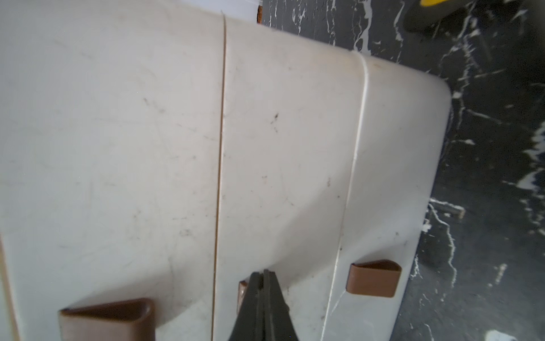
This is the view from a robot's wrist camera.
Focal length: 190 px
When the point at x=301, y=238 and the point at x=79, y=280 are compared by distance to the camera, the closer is the point at x=79, y=280.
